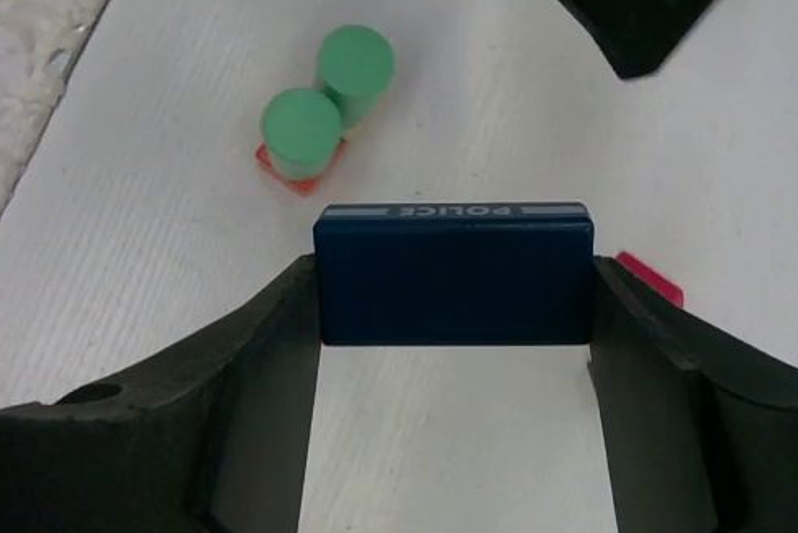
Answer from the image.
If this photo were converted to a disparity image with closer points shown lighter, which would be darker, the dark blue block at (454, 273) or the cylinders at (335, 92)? the cylinders
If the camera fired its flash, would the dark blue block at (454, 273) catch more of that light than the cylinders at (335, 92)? yes
